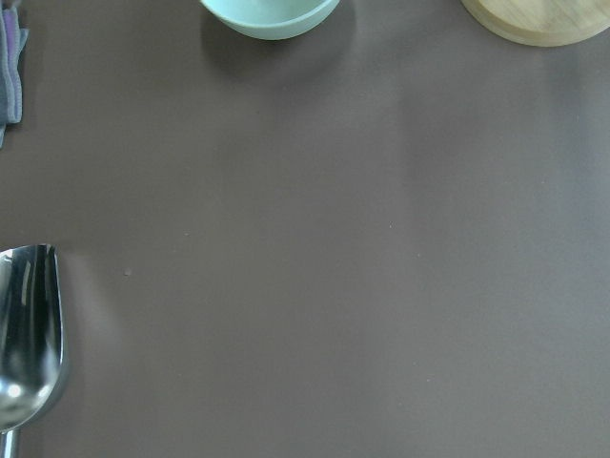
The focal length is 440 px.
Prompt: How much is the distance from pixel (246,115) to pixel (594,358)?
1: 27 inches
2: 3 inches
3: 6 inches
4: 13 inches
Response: 4

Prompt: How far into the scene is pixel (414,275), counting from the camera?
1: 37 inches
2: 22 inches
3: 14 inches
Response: 3

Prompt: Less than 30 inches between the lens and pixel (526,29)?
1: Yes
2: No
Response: 1

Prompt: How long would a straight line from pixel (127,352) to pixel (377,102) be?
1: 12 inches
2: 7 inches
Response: 1

